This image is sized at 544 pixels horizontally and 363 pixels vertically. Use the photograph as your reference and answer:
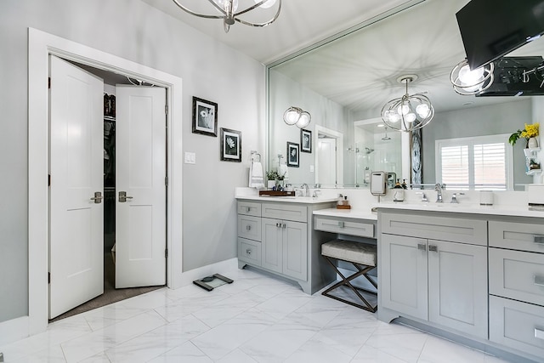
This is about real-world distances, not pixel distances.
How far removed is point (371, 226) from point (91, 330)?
225 centimetres

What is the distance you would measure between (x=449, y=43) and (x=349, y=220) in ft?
5.47

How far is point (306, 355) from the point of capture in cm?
156

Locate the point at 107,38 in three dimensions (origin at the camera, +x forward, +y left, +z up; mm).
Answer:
(2160, 1399, 1214)

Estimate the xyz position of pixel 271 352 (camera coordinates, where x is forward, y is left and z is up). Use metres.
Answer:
(1.59, 0.00, -1.07)

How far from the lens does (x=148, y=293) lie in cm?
246

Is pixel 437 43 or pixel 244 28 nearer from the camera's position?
pixel 437 43

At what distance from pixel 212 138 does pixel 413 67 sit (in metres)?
2.14

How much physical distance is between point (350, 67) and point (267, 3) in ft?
5.29

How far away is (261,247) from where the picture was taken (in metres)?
2.87

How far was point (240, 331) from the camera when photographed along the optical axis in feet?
5.98

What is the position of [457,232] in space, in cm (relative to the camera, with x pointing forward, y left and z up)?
(162, -119, -33)

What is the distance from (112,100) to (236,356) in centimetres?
371

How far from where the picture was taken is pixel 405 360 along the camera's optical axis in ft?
4.96

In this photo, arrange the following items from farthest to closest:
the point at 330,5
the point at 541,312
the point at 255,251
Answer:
the point at 255,251 → the point at 330,5 → the point at 541,312

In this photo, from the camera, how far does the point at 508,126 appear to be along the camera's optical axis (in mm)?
1885

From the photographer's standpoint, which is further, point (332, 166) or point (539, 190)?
point (332, 166)

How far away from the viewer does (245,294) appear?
7.97ft

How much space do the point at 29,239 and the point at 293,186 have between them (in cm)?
250

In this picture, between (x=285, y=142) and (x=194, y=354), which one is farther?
(x=285, y=142)

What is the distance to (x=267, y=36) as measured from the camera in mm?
2936

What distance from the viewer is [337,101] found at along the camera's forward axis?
287 cm

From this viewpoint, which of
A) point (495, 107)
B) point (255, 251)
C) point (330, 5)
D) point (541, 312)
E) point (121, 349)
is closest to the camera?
point (541, 312)
